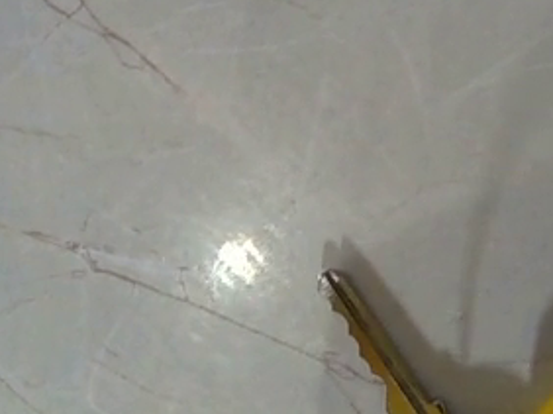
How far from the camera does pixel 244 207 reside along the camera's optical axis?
10.9 cm

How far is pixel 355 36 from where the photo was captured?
98 millimetres

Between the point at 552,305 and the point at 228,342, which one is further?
the point at 228,342

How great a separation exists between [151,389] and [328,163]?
0.047 m

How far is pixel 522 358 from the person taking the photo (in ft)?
0.315

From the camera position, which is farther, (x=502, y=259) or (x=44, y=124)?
(x=44, y=124)

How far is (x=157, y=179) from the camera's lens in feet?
0.373

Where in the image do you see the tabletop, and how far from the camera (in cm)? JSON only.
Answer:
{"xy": [16, 2], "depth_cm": 11.8}

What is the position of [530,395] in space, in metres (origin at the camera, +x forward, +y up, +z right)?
(0.097, -0.024, 0.033)

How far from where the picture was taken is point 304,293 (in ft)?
0.352

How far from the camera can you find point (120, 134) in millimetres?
115

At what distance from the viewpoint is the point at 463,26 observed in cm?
9.2

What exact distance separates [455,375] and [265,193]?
36mm

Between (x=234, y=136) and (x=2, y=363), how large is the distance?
0.194ft

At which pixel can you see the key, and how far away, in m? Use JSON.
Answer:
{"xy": [404, 411], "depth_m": 0.103}

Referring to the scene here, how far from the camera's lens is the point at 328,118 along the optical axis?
3.99 inches

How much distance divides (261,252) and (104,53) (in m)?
0.036

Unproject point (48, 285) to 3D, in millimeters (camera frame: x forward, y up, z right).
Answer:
(126, -12, -36)
